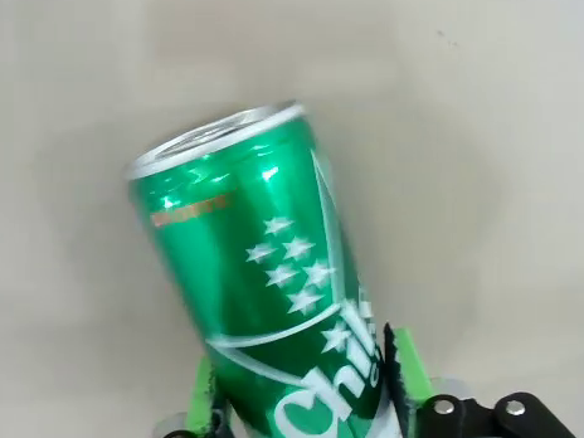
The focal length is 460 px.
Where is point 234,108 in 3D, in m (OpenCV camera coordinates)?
(-0.018, -0.035, 0.140)

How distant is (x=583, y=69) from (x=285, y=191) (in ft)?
0.452

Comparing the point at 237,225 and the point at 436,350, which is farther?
the point at 436,350

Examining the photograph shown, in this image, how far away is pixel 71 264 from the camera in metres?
0.148

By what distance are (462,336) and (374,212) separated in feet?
0.232

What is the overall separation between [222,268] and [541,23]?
14.3 centimetres

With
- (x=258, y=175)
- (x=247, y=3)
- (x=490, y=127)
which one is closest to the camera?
(x=258, y=175)

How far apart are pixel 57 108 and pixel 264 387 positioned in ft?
0.350

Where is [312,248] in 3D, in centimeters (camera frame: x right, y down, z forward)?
(0.5, 0.7, 10.5)

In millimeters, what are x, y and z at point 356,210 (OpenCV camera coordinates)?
(22, -3, 156)

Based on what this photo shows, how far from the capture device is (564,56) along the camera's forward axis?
0.147 meters

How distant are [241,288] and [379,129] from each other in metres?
0.075

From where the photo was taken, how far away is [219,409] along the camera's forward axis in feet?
0.382

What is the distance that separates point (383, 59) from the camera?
0.141 meters

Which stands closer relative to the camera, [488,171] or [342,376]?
[342,376]

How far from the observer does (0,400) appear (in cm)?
16.2

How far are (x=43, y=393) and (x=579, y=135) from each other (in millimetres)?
246

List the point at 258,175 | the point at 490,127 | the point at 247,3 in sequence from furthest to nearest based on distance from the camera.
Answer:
1. the point at 490,127
2. the point at 247,3
3. the point at 258,175

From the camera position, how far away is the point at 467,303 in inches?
6.85

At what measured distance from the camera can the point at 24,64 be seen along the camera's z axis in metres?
0.125

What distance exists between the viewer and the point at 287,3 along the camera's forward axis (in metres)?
0.131

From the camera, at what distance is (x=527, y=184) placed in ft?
0.528

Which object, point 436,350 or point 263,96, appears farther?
point 436,350
